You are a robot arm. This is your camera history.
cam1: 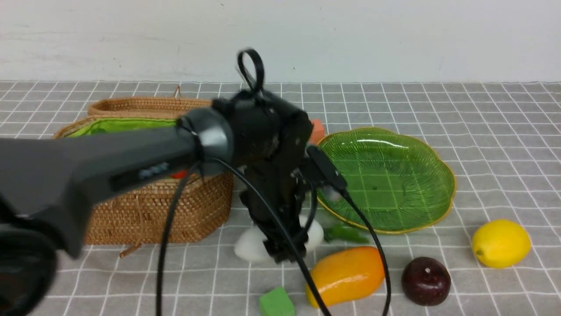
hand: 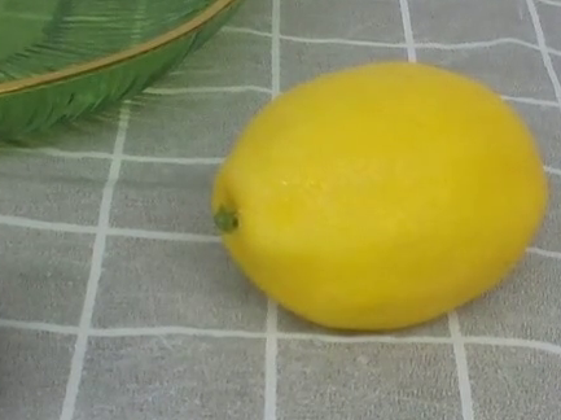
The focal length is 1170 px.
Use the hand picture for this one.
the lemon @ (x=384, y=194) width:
81 millimeters.
